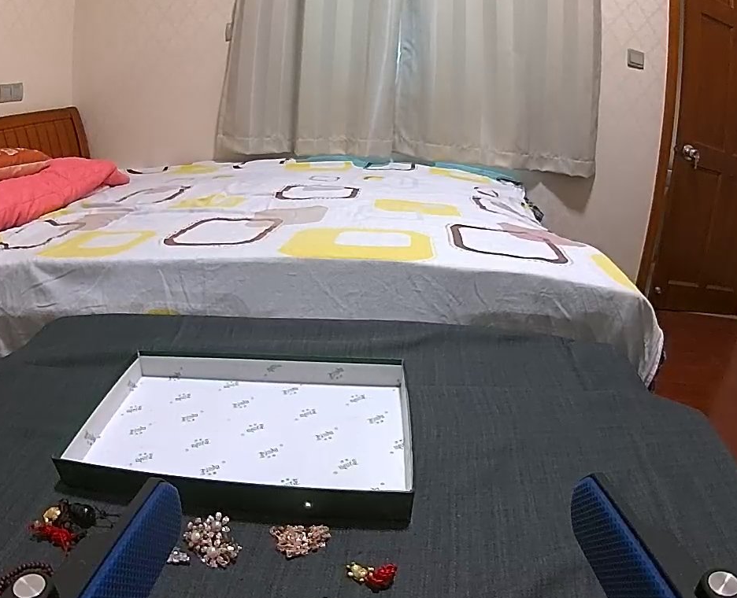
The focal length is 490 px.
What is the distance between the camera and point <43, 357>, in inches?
24.0
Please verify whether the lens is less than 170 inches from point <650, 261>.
Yes
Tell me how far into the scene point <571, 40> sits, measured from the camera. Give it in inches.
69.4
